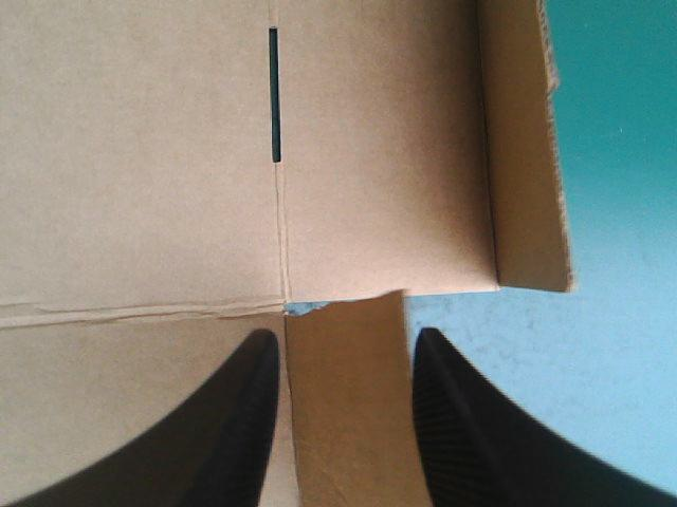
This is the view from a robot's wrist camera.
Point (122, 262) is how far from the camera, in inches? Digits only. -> 7.9
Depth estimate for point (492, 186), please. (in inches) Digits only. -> 10.5
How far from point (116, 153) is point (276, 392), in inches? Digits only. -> 5.1
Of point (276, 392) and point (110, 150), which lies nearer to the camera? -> point (276, 392)
